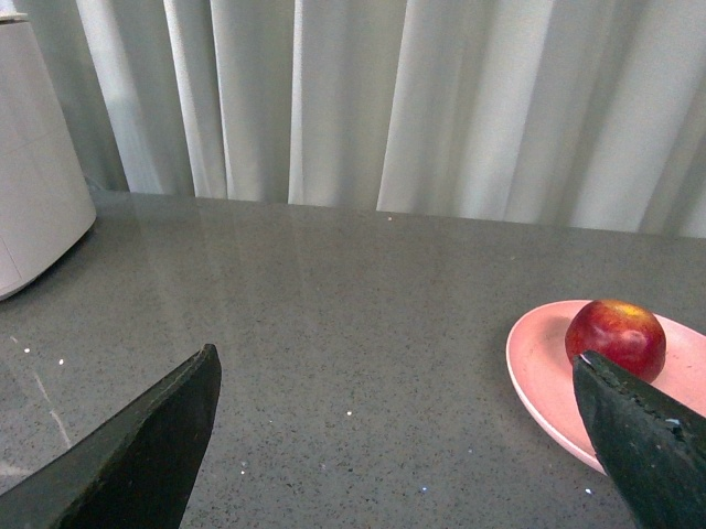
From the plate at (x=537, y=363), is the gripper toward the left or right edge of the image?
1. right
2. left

2

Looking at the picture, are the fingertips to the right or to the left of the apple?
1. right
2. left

2

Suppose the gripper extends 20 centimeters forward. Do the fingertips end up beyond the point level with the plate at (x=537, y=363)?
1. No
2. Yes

1

